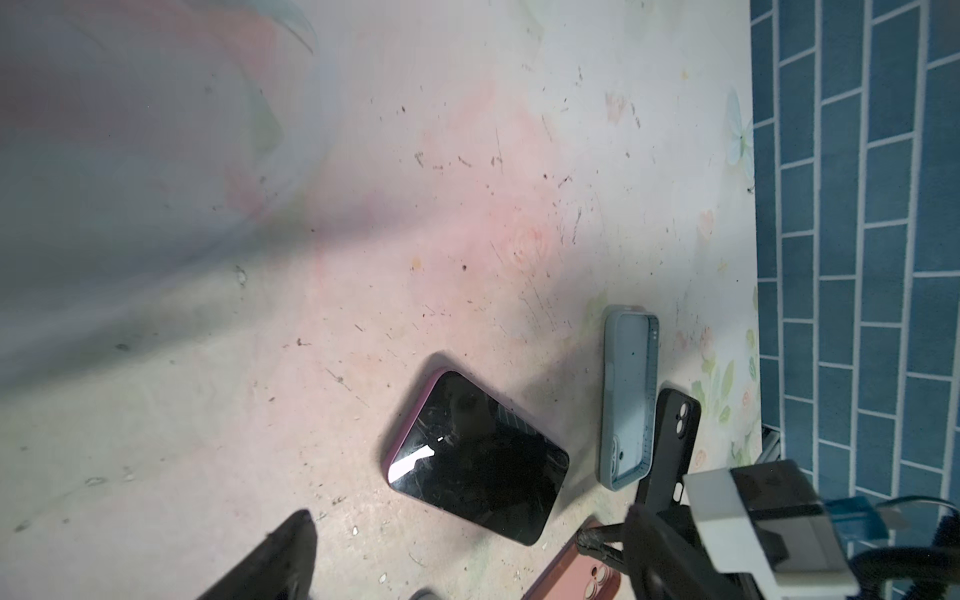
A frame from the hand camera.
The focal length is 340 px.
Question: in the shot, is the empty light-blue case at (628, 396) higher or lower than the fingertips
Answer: The empty light-blue case at (628, 396) is higher in the shot.

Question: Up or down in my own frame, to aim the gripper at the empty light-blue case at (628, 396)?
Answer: For pointing at the empty light-blue case at (628, 396), the required vertical shift in gripper coordinates is down.

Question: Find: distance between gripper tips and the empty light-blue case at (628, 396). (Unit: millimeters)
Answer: The fingertips are 274 mm from the empty light-blue case at (628, 396).

